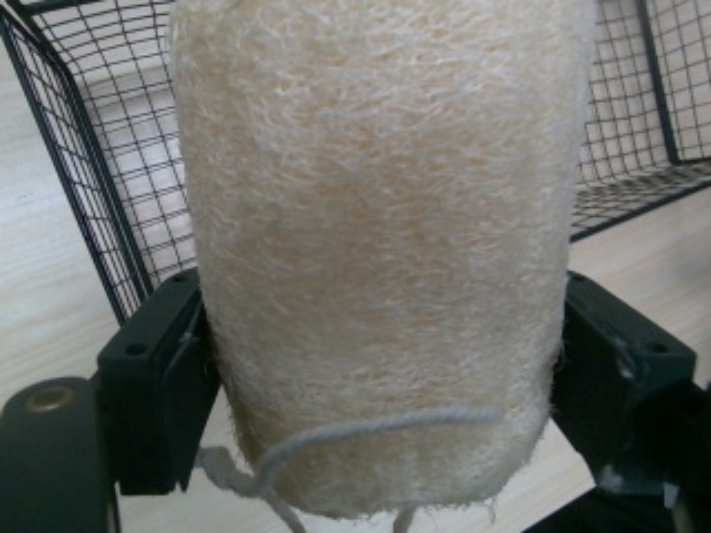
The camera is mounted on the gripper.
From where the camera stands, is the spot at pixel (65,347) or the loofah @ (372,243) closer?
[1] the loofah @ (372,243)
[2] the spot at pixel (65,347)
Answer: [1] the loofah @ (372,243)
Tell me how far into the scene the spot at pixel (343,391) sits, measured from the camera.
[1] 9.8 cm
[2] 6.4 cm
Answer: [2] 6.4 cm
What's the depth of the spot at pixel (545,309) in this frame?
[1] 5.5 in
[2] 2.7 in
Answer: [2] 2.7 in
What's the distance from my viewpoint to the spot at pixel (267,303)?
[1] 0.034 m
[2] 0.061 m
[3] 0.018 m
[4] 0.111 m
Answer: [2] 0.061 m
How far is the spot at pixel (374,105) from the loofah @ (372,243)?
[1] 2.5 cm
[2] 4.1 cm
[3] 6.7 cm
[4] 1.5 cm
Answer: [4] 1.5 cm
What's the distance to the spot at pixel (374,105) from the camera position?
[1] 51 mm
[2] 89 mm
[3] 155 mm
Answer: [1] 51 mm
